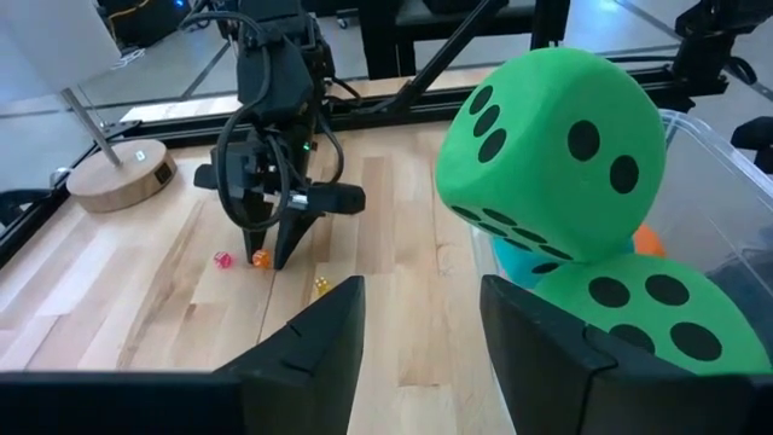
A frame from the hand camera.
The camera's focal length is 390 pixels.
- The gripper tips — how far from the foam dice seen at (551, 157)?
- 81 mm
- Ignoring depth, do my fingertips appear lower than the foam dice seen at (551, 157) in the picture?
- yes
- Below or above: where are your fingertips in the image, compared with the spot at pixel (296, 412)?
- above
